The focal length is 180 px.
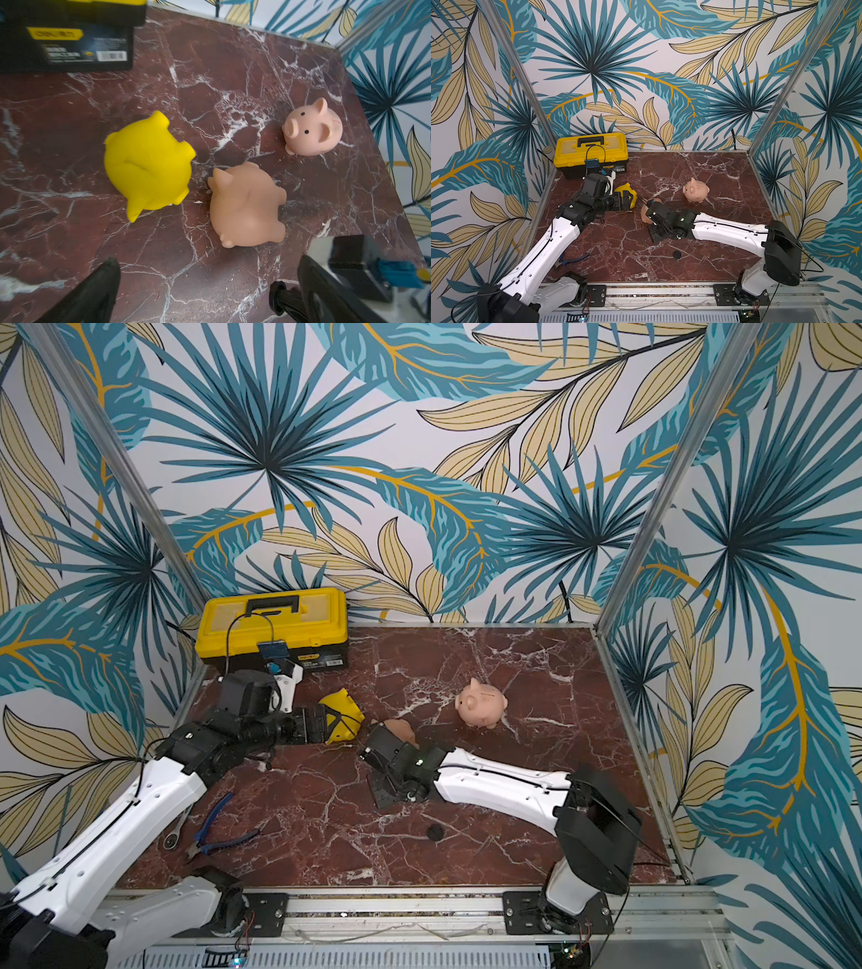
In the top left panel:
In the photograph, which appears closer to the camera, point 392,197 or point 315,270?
point 315,270

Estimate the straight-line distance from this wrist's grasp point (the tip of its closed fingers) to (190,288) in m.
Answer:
0.226

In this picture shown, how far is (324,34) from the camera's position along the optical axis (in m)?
0.658

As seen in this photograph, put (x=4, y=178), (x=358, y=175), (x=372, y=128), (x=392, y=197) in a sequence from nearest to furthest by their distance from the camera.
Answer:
(x=4, y=178) → (x=358, y=175) → (x=392, y=197) → (x=372, y=128)

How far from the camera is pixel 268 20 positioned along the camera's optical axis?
545 millimetres

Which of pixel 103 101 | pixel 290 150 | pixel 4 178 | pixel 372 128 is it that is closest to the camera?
pixel 4 178

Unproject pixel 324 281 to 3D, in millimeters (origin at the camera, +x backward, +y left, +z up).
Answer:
(-76, -44, -46)

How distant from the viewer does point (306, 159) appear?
45.7 centimetres

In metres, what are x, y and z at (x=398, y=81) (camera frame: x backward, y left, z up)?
(-0.602, -0.582, 0.242)

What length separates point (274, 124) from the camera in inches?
17.52

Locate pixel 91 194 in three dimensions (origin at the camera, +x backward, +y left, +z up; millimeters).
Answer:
(-254, 179, -44)

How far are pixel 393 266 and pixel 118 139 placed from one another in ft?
0.869

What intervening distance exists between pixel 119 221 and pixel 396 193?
0.768 metres

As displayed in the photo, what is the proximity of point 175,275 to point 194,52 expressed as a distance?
0.409 m

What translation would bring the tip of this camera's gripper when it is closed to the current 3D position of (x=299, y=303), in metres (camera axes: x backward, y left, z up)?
(-0.109, -0.096, -0.096)

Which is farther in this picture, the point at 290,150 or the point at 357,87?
the point at 357,87

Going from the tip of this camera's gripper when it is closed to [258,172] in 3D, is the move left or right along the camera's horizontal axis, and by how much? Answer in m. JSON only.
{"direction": "right", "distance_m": 0.068}

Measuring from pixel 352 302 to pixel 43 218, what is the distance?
0.316 metres

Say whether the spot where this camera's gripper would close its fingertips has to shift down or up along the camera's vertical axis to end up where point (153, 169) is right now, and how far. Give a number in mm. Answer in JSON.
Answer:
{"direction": "up", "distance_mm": 41}

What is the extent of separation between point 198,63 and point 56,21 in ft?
0.819

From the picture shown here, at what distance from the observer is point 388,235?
509 millimetres

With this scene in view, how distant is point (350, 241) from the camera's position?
0.144 m

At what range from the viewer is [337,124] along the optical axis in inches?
14.60

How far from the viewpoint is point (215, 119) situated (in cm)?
37.7

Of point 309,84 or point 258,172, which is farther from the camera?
point 309,84

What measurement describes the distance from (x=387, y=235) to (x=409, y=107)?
0.379 metres

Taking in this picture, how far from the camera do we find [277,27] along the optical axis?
57.7 cm
